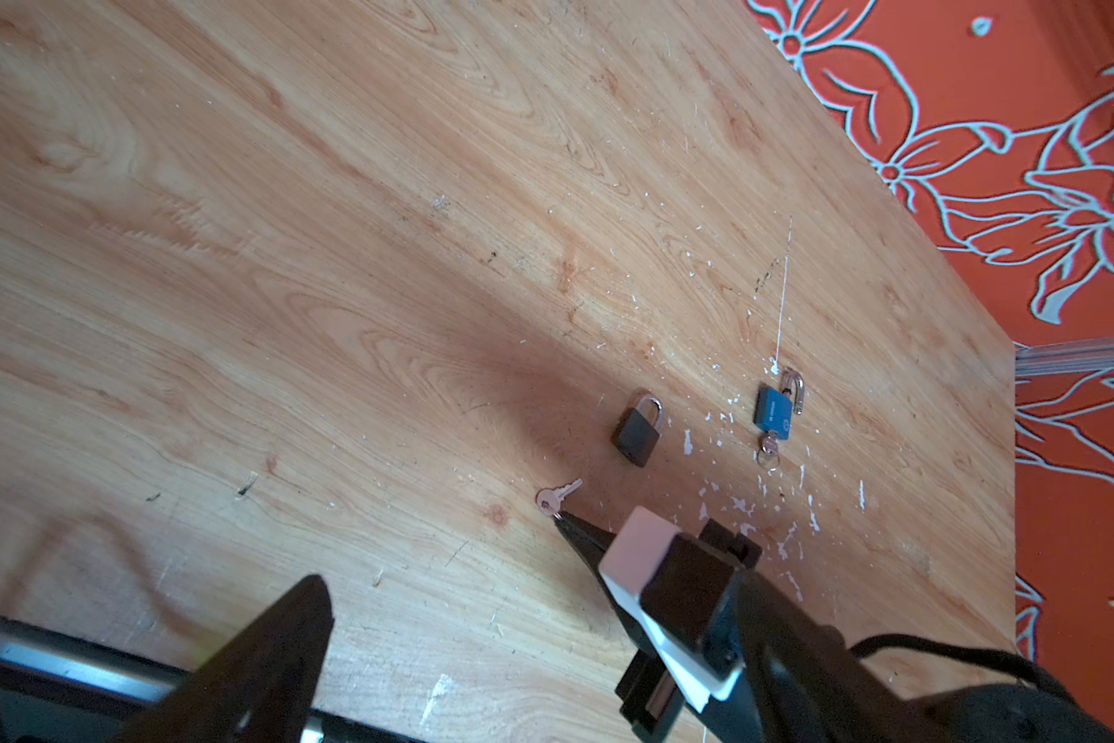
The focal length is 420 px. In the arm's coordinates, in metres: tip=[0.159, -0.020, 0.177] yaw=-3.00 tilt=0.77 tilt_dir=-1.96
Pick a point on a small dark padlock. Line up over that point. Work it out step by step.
Small dark padlock: pixel (637, 434)
Spot straight below the gripper: (397, 500)
Gap right in the picture ≈ 0.171 m
Gap up in the picture ≈ 0.035 m
Picture right, in the arm's axes = (cos(yaw), sin(yaw)) = (cos(-3.00), sin(-3.00)) = (-0.990, -0.141)
Picture up, in the arm's axes = (-sin(yaw), cos(yaw)) = (0.141, -0.990)
Move = gap right × picture right + gap up × picture up = 0.171 × (-0.990, -0.141) + 0.035 × (0.141, -0.990) = (-0.164, -0.059) m
Target = tip + move = (0.159, -0.020) + (-0.164, -0.059) = (-0.005, -0.079) m
Length of the move = √((-0.164)² + (-0.059)²) = 0.174 m
Lined up to begin with (within 0.02 m)? 0.174 ≥ 0.02, so no
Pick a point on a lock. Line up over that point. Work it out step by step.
Lock: pixel (777, 404)
Spot straight below the gripper: (397, 500)
Gap right in the picture ≈ 0.335 m
Gap up in the picture ≈ 0.060 m
Picture right, in the arm's axes = (cos(yaw), sin(yaw)) = (cos(-3.00), sin(-3.00)) = (-0.990, -0.141)
Picture up, in the arm's axes = (-sin(yaw), cos(yaw)) = (0.141, -0.990)
Move = gap right × picture right + gap up × picture up = 0.335 × (-0.990, -0.141) + 0.060 × (0.141, -0.990) = (-0.323, -0.107) m
Target = tip + move = (0.159, -0.020) + (-0.323, -0.107) = (-0.164, -0.127) m
Length of the move = √((-0.323)² + (-0.107)²) = 0.340 m
Lined up to begin with (within 0.02 m)? 0.340 ≥ 0.02, so no
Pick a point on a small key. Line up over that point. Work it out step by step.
Small key: pixel (550, 496)
Spot straight below the gripper: (397, 500)
Gap right in the picture ≈ 0.102 m
Gap up in the picture ≈ -0.003 m
Picture right, in the arm's axes = (cos(yaw), sin(yaw)) = (cos(-3.00), sin(-3.00)) = (-0.990, -0.141)
Picture up, in the arm's axes = (-sin(yaw), cos(yaw)) = (0.141, -0.990)
Move = gap right × picture right + gap up × picture up = 0.102 × (-0.990, -0.141) + (-0.003) × (0.141, -0.990) = (-0.101, -0.011) m
Target = tip + move = (0.159, -0.020) + (-0.101, -0.011) = (0.058, -0.031) m
Length of the move = √((-0.101)² + (-0.011)²) = 0.102 m
Lined up to begin with (within 0.02 m)? 0.102 ≥ 0.02, so no
